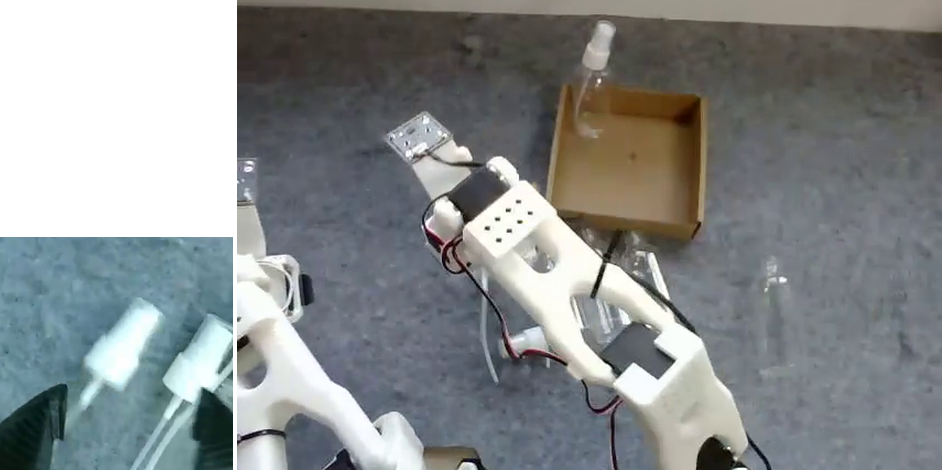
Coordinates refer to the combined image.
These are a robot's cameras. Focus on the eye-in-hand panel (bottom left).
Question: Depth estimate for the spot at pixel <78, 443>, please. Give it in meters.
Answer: 0.191 metres

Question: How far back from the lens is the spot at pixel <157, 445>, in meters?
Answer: 0.191 metres

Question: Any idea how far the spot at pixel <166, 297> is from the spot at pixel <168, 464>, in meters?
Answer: 0.093 metres

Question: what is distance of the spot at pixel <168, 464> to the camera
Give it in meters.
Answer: 0.194 metres

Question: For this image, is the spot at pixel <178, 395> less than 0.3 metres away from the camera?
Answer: yes

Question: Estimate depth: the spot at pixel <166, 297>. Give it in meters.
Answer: 0.170 metres

